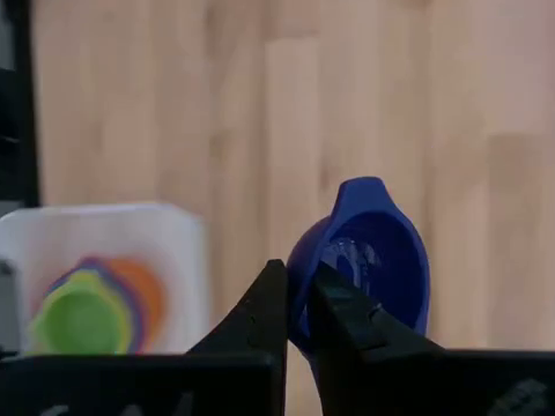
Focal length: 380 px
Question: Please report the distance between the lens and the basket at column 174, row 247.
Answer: The depth of the basket at column 174, row 247 is 31.6 cm.

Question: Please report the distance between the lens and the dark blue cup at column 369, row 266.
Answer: The depth of the dark blue cup at column 369, row 266 is 12.2 cm.

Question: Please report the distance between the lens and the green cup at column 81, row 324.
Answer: The depth of the green cup at column 81, row 324 is 24.7 cm.

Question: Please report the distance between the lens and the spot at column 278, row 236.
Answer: The depth of the spot at column 278, row 236 is 31.8 cm.

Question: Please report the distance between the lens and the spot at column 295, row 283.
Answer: The depth of the spot at column 295, row 283 is 9.6 cm.

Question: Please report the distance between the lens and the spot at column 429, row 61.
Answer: The depth of the spot at column 429, row 61 is 31.1 cm.

